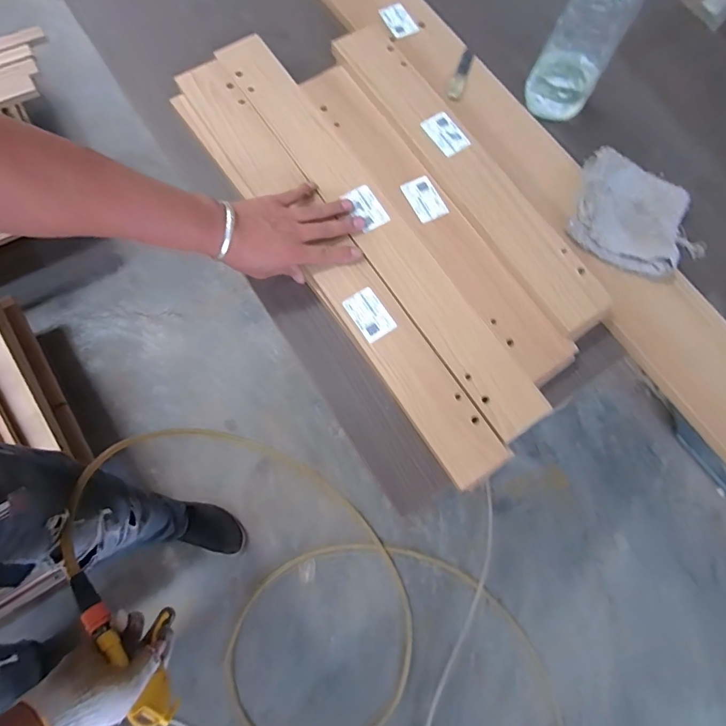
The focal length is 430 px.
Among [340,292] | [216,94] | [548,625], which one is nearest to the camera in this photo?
[340,292]

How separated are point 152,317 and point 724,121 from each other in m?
1.272

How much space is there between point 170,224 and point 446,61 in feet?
1.602

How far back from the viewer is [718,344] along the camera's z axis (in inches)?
21.17

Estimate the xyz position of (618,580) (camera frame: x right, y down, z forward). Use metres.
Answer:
(0.673, 0.572, 1.126)

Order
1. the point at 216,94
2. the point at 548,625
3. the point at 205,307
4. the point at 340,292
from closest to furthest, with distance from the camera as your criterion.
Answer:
the point at 340,292, the point at 216,94, the point at 548,625, the point at 205,307

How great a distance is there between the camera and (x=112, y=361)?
116.3 cm

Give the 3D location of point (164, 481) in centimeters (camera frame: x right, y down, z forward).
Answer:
(-50.8, 30.4, 109.4)

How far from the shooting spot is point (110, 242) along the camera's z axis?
4.211 feet

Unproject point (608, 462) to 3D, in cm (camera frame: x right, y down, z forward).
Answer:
(66.6, 26.9, 116.0)

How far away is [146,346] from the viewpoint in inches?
46.34

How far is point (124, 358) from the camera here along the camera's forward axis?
1.167 metres

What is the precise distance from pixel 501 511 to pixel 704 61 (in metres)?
0.975

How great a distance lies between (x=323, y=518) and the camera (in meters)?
1.083

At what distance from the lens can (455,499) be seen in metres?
1.087

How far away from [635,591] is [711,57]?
1.160m

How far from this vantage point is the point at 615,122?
2.061ft

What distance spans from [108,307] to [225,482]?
1.942 feet

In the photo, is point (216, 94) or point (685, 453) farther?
point (685, 453)

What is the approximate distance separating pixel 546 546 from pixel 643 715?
0.416 metres

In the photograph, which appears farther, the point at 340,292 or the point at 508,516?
the point at 508,516

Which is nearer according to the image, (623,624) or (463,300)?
(463,300)

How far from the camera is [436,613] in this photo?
1045 mm
